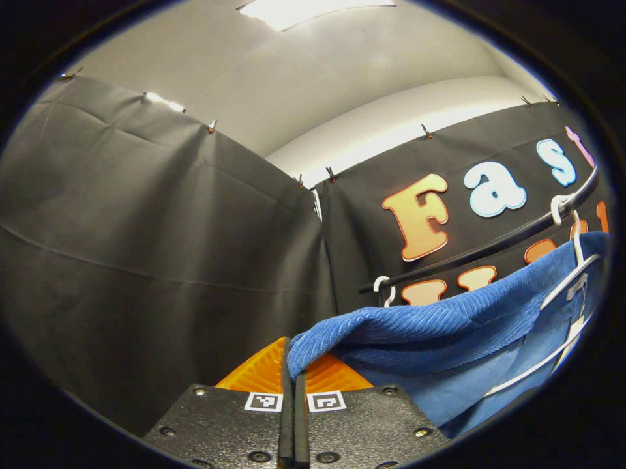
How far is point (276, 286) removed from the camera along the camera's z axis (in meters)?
0.68

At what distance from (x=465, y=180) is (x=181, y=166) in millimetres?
1001

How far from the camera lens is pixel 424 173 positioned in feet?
2.48

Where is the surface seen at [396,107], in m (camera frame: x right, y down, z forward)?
(0.864, -1.432, 1.604)

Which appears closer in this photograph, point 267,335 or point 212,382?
point 212,382

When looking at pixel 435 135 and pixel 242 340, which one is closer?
pixel 242 340

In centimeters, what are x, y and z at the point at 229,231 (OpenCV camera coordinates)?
(-26.1, -1.1, 61.4)

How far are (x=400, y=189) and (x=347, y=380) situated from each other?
87.7cm

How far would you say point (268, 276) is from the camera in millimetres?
671

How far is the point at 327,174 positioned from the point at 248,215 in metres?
0.68

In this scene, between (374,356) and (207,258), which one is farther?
(207,258)

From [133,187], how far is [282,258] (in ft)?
1.88

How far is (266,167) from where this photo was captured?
94.4 cm

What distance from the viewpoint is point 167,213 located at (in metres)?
0.45

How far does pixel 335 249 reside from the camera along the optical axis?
0.97 meters

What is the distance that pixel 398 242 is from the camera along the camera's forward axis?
0.76m

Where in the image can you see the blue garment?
[453,326]

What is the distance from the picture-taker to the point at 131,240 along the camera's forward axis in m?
0.34
